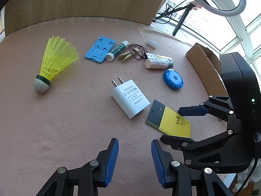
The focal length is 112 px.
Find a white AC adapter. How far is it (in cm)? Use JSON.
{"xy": [130, 98], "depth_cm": 15.1}
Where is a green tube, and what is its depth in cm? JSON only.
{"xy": [117, 50], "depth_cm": 19.0}
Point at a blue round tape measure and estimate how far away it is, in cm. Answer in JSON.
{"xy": [173, 78], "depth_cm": 22.0}
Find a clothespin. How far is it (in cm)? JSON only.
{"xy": [128, 56], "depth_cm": 19.8}
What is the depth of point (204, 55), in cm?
26.1
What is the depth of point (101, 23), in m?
0.23
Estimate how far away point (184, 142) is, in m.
0.13
